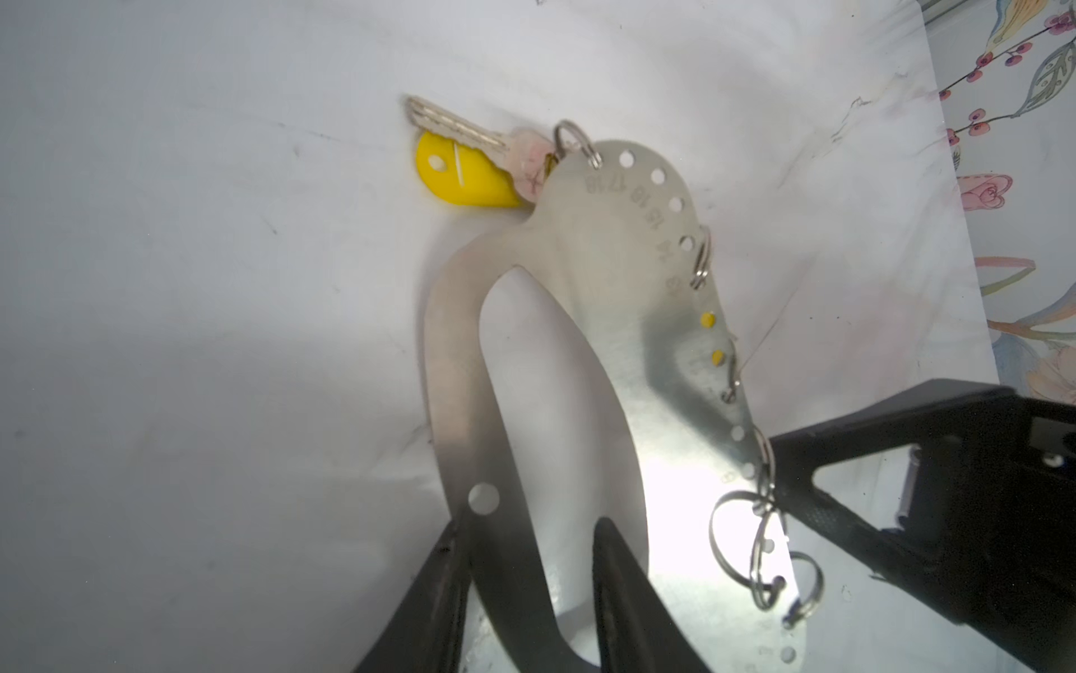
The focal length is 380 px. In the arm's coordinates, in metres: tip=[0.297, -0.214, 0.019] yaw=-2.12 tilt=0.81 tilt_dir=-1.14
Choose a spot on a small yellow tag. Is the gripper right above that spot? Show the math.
Small yellow tag: at (460, 177)
Spot straight below the gripper: (503, 530)
Offset right in the image: about -0.017 m
Offset up in the image: about 0.094 m
Image right, in the arm's axes = (cos(yaw), sin(yaw)) = (cos(-2.12), sin(-2.12)) = (-0.522, -0.853)
Image up, in the arm's axes = (-sin(yaw), cos(yaw)) = (0.853, -0.522)
Move = offset right * image right + offset up * image up = -0.017 * (-0.522, -0.853) + 0.094 * (0.853, -0.522) = (0.089, -0.035) m
New position = tip + move = (0.297, -0.214) + (0.089, -0.035) = (0.386, -0.249) m
Length of the move = sqrt(0.089^2 + (-0.035)^2) = 0.096 m
Lined up (within 0.02 m)? 0.096 >= 0.02, so no
